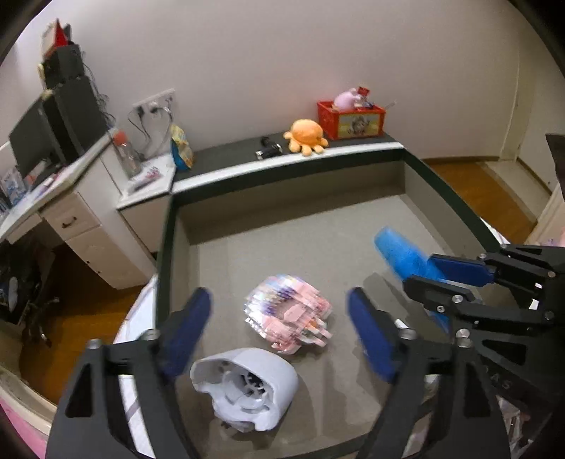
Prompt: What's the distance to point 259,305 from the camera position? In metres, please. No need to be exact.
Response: It's roughly 0.15 metres from the lens.

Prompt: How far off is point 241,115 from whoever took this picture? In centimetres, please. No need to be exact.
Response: Point 241,115 sits about 102 centimetres away.

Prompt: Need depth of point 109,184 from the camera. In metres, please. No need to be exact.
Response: Roughly 0.77 metres.

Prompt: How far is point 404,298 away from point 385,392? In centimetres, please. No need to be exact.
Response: It comes to 8 centimetres.

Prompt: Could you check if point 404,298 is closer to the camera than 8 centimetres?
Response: no

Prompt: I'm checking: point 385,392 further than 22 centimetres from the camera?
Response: no

